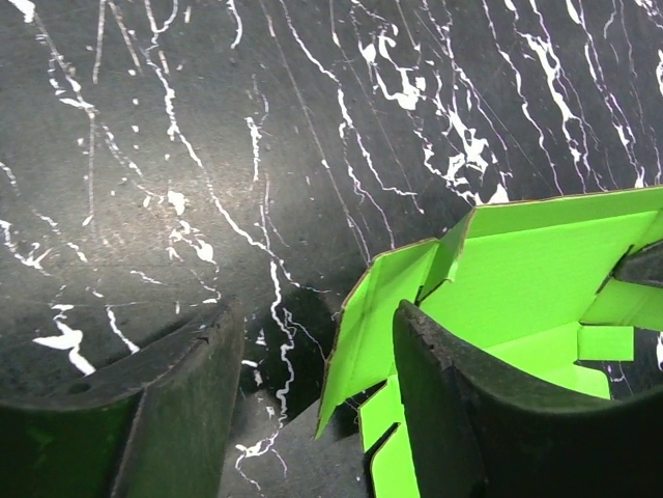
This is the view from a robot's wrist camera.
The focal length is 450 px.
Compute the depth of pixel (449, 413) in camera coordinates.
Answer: 85 mm
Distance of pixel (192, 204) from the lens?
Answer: 174 mm
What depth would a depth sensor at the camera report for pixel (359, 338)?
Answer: 166 mm
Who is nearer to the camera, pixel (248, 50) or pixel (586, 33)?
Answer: pixel (248, 50)
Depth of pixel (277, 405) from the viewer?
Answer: 183 mm
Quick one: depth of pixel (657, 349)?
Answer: 334 mm
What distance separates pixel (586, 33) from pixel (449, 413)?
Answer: 348 mm
